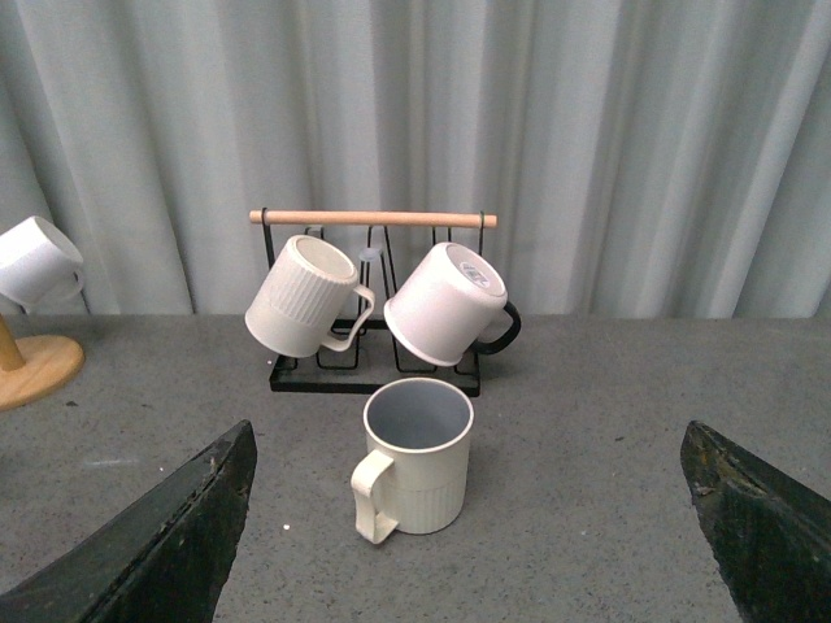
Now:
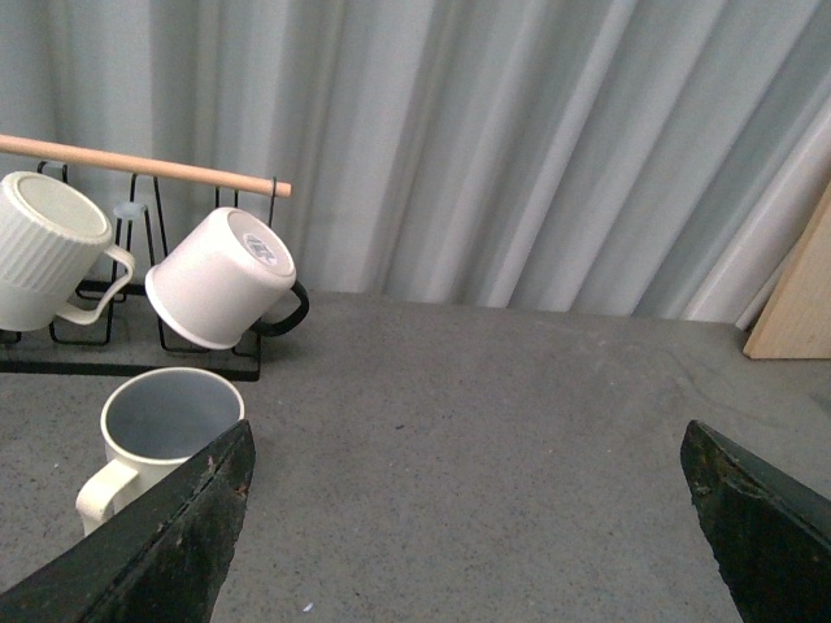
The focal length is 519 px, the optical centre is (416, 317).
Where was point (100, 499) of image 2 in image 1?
[367, 480]
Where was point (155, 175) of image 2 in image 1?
[385, 225]
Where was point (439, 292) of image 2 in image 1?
[650, 307]
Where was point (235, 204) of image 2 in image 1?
[449, 239]
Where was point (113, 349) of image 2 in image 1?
[360, 373]
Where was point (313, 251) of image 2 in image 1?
[519, 278]
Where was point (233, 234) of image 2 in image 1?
[451, 263]
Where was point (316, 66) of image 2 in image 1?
[509, 109]
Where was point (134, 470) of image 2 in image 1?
[390, 458]
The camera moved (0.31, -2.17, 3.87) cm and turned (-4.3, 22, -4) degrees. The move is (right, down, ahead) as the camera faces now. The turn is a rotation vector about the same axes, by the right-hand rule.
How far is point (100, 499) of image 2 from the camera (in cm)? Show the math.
Same point in image 1: (367, 480)
Lens distortion: small
Corrected for the turn = (367, 480) rotated by (4.3, -22, 4) degrees = (139, 443)
Parallax in y = 443 − 499 = -56 px
Pixels from centre = 443 − 317 = 126 px
Depth = (focal length × move down − pixels from centre × move ahead) / parallax = (519 × (-2.17) − 126 × 3.87) / (-56) = (-1126.23 − 487.62) / (-56) = -1613.85 / (-56) = 28.8 cm
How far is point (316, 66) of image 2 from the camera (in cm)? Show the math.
Same point in image 1: (509, 109)
Lens distortion: small
Corrected for the turn = (509, 109) rotated by (4.3, -22, 4) degrees = (323, 62)
Parallax in x = 323 − 316 = 7 px, too small to triangulate
Estimated depth ≈ 54.4 cm
